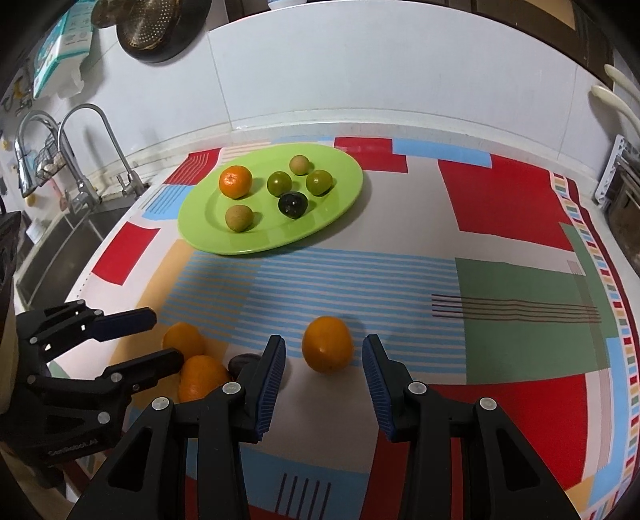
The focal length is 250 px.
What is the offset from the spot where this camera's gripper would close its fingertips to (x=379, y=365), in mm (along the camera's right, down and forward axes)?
(21, 0, -37)

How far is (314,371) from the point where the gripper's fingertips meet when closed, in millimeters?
33

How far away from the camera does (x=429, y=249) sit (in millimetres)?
201

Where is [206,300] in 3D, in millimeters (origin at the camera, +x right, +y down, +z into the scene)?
(-100, 21, 193)

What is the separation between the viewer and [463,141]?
0.286m

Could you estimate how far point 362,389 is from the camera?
13.9 centimetres

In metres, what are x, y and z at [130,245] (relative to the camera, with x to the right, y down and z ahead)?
(-0.264, -0.041, 0.258)

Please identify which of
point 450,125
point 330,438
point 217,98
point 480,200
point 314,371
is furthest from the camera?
point 217,98

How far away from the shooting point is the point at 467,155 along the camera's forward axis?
0.287 m

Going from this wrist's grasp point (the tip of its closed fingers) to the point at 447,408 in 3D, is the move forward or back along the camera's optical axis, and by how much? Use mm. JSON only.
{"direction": "back", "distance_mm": 66}

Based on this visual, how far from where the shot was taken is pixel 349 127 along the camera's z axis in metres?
0.320

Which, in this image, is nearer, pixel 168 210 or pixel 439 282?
pixel 439 282

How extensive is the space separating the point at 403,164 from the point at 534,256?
0.203 metres

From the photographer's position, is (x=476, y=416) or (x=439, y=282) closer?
(x=476, y=416)

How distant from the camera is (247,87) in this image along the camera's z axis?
295 millimetres

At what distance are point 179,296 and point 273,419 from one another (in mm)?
142

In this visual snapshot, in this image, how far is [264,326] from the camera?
0.568 ft

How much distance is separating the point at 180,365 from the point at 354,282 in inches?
5.44

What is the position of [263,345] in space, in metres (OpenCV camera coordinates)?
(-0.042, 0.049, 0.164)

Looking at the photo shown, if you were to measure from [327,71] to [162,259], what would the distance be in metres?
0.332

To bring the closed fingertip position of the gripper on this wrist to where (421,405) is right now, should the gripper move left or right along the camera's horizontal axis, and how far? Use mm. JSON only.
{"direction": "right", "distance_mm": 30}

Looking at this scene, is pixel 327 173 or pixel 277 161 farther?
pixel 277 161

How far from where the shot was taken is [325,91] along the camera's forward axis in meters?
0.291

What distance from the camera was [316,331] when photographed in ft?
0.459

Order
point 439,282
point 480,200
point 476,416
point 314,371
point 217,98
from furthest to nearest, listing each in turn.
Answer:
point 217,98
point 480,200
point 439,282
point 314,371
point 476,416

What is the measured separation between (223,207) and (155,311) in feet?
0.469

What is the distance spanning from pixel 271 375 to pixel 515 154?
1.425 ft
